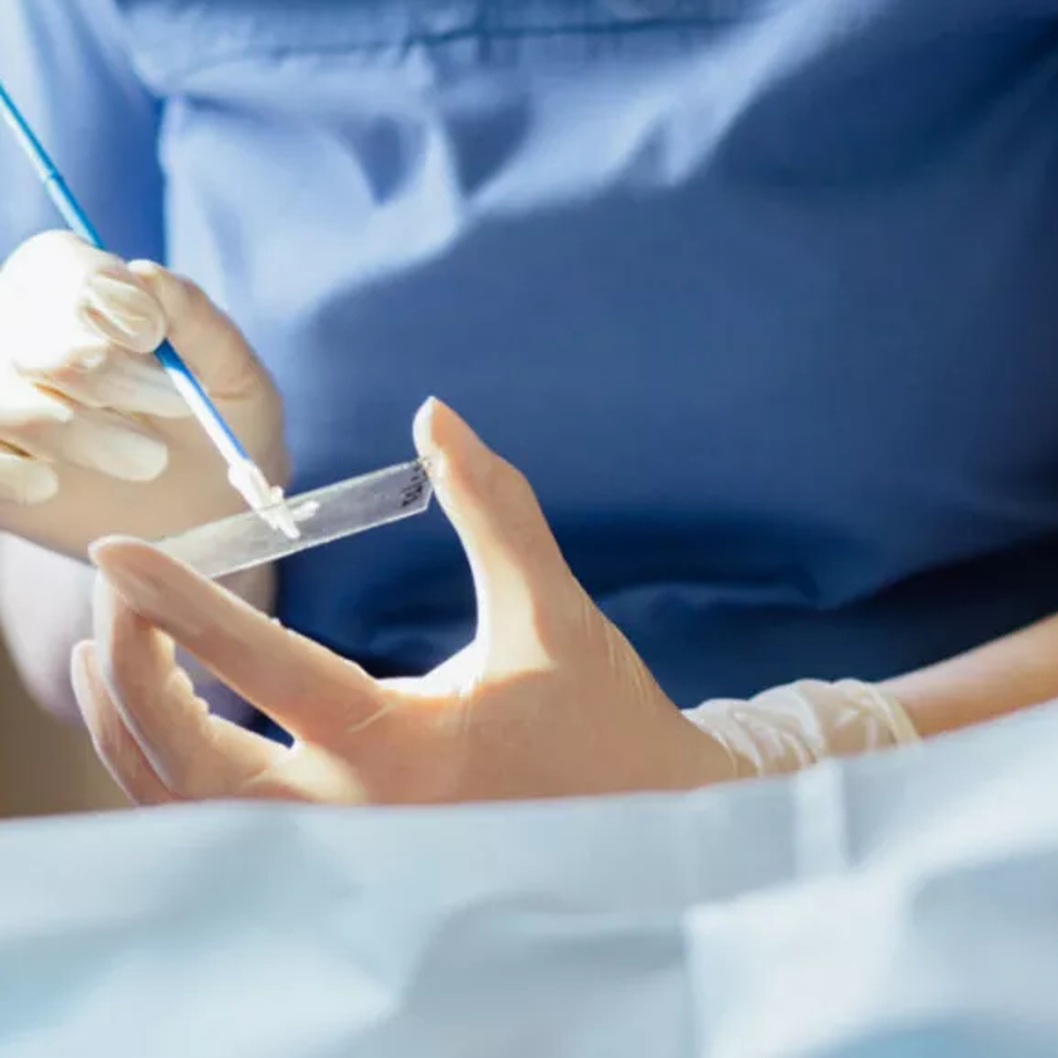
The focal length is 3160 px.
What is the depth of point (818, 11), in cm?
91.1
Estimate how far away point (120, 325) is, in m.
0.839
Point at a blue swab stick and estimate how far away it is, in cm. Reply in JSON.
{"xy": [164, 352], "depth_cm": 85.8}
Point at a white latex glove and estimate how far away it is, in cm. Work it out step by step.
Location: (391, 727)
Edge pixels: (74, 677), (727, 714)
Size in pixels = √((727 - 74)² + (714 - 677)²) = 654 px
Actual size ≈ 15.9 cm
Depth = focal length · actual size / size in pixels = 3160 · 15.9 / 654 = 76.8 cm
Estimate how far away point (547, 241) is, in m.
0.921
